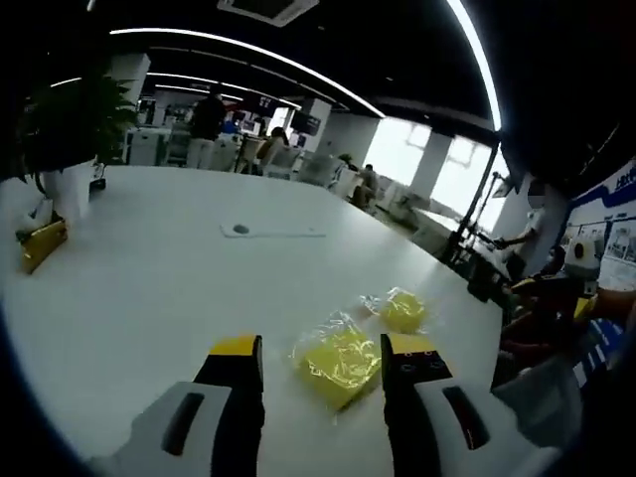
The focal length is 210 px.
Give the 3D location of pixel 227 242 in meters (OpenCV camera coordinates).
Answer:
(-0.194, 0.008, 0.400)

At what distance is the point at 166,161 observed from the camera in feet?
7.13

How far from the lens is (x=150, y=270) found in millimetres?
246

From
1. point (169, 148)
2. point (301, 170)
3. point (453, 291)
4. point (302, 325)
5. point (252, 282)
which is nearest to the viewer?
point (302, 325)

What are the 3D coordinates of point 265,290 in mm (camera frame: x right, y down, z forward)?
(-90, 82, 321)

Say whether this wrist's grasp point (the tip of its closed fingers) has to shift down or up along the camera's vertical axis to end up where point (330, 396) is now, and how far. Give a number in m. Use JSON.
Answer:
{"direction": "down", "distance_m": 0.117}

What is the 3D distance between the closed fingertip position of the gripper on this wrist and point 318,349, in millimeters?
106

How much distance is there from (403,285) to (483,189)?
75.3cm

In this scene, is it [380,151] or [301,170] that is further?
[380,151]

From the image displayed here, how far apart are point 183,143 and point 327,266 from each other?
2.92 m

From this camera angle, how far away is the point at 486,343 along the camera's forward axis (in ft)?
1.13

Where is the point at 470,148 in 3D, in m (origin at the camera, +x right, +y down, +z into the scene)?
(3.417, -2.081, 3.624)

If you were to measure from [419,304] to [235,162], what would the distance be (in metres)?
3.45

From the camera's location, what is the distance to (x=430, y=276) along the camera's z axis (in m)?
0.59

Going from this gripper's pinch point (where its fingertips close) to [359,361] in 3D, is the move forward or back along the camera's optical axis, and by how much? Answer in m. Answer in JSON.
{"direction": "forward", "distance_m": 0.080}

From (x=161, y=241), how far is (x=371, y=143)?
6020 millimetres

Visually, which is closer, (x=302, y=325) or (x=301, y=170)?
(x=302, y=325)

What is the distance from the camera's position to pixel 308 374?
0.19 m

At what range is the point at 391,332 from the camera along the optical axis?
0.32 m

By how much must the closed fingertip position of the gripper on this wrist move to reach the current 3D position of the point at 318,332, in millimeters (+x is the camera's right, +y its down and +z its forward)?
(-3, 82, 155)

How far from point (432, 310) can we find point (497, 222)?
14.646 feet

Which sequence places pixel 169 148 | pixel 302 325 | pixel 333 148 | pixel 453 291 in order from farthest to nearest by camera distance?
pixel 333 148 > pixel 169 148 > pixel 453 291 > pixel 302 325

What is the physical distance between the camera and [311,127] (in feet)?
11.28

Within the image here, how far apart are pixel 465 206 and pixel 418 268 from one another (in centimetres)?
435.4

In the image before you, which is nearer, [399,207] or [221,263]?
[221,263]

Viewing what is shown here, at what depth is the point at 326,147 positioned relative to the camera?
21.402 ft

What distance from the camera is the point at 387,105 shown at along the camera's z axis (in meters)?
4.54
